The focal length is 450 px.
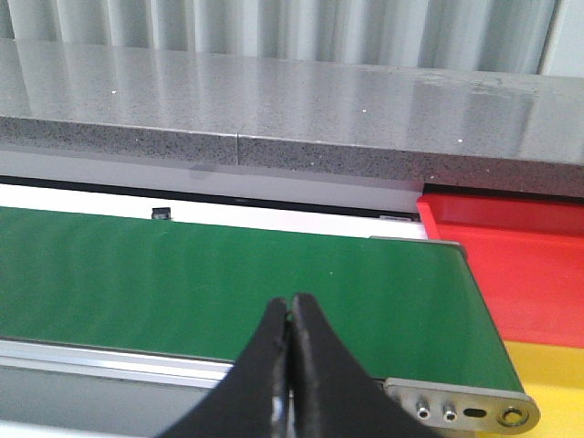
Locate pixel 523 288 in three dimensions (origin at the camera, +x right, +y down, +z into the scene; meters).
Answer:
(0.224, 0.077, 0.433)

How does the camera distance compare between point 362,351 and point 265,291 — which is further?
point 265,291

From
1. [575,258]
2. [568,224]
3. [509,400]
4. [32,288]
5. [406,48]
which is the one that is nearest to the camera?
[509,400]

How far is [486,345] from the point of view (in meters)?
0.271

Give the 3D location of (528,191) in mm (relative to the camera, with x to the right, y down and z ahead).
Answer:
(265, -19, 501)

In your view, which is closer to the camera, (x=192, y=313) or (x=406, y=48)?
(x=192, y=313)

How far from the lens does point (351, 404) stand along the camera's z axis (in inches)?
2.68

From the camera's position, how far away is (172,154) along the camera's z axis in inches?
21.39

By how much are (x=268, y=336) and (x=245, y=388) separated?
0.018m

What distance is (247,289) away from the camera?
1.011 ft

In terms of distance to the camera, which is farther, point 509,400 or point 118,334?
point 118,334

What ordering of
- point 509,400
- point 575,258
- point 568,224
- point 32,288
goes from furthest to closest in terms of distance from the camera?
point 568,224 > point 575,258 > point 32,288 > point 509,400

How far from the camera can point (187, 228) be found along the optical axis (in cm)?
37.8

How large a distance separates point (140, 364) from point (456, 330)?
0.190 meters

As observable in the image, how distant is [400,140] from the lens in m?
0.532

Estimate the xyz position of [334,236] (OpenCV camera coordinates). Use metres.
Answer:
(0.038, 0.024, 0.375)

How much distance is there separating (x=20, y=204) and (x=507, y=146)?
1.924ft

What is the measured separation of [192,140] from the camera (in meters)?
0.531

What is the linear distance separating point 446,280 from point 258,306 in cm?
14.0

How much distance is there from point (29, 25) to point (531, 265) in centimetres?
110.6

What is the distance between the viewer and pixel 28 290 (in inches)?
11.73

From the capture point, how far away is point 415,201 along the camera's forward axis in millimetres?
544

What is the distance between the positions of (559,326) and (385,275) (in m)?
0.179
